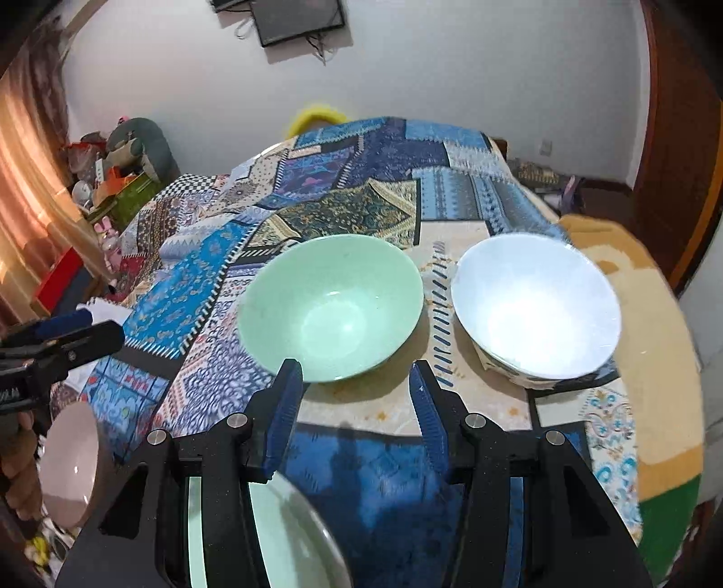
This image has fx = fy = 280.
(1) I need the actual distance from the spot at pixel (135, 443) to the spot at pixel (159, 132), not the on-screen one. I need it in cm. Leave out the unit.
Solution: 167.0
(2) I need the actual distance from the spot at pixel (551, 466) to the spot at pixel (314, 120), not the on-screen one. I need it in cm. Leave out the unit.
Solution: 148.3
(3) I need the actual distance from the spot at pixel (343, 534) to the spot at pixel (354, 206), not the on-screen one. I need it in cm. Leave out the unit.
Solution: 40.0
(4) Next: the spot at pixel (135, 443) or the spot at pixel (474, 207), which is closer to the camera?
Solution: spot at pixel (135, 443)
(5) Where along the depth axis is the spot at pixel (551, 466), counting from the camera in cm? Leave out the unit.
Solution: 5.1
